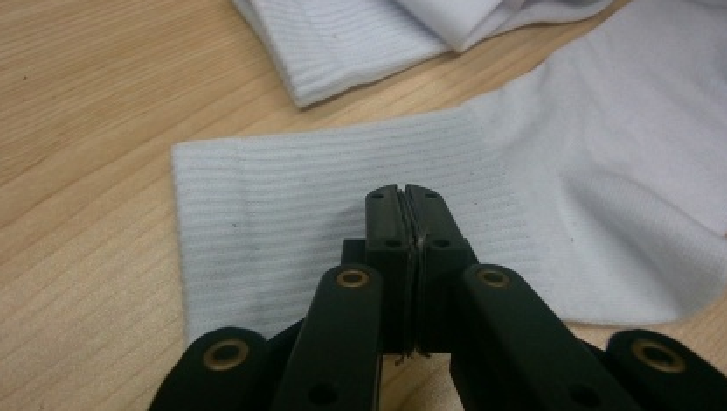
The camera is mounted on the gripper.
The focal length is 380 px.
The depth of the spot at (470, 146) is 12.7 centimeters.
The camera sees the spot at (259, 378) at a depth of 5.4 centimeters.
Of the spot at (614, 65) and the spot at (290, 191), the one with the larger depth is the spot at (614, 65).
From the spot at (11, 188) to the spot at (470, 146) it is 14.6 centimeters.
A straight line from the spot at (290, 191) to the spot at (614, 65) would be 13.2 centimeters long.
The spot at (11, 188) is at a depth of 11.7 centimeters.
